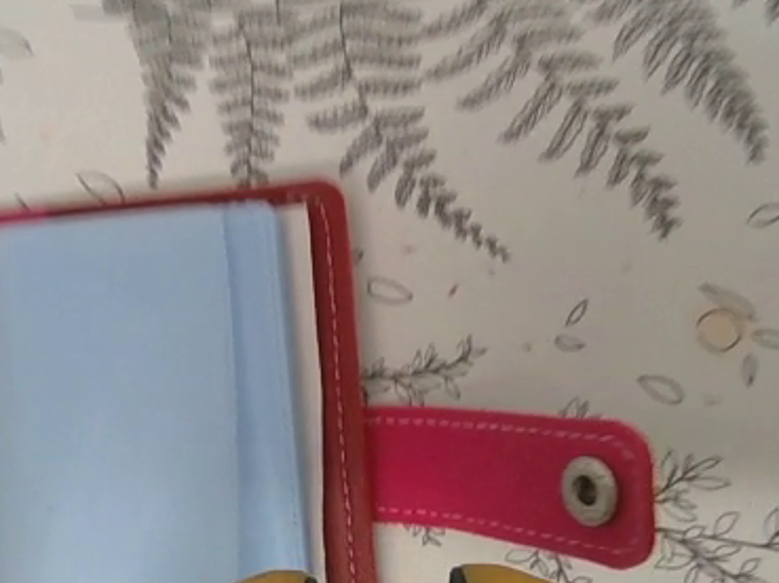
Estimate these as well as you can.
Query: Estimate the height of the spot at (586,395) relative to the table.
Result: ~0 mm
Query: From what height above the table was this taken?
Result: ~152 mm
